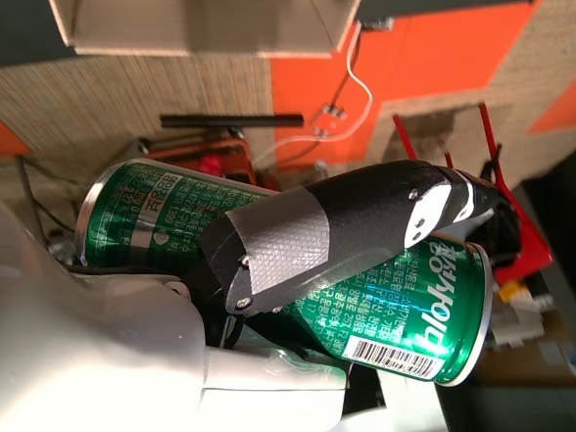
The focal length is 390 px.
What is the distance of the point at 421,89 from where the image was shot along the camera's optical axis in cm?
159.5

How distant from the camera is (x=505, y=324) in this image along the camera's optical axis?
3.693m

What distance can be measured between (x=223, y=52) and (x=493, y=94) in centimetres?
175.3

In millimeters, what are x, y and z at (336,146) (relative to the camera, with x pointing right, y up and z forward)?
(236, 337, 1871)

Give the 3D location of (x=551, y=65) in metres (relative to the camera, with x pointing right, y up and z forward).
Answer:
(1.124, 0.646, 1.609)

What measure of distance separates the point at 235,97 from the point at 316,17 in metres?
1.093

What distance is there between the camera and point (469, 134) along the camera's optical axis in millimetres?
2003

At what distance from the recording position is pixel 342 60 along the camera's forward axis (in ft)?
4.481

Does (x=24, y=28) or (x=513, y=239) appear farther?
(x=513, y=239)

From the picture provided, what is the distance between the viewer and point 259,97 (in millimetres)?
1433

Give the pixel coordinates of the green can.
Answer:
[400, 310]

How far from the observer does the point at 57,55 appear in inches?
15.95

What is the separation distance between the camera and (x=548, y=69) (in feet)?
5.333

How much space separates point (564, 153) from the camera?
2.464 m

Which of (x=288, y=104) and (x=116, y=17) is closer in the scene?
(x=116, y=17)

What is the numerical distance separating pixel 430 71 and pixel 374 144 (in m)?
0.484

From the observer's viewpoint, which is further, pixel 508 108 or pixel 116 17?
pixel 508 108

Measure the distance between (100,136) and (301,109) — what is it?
0.768m
